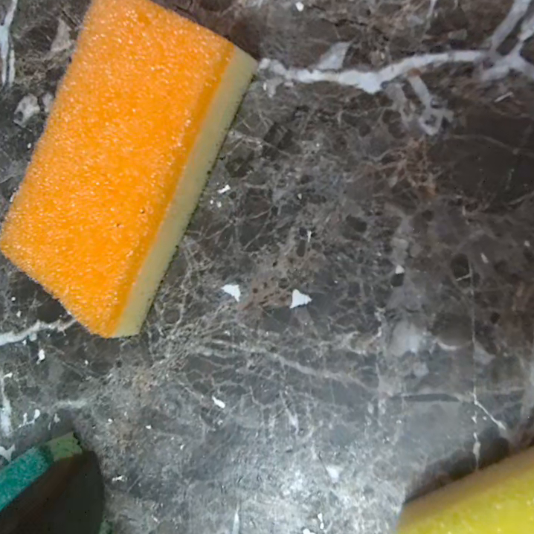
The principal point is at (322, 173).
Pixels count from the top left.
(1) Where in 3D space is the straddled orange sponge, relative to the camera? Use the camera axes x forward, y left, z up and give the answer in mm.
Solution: (189, 62, 42)
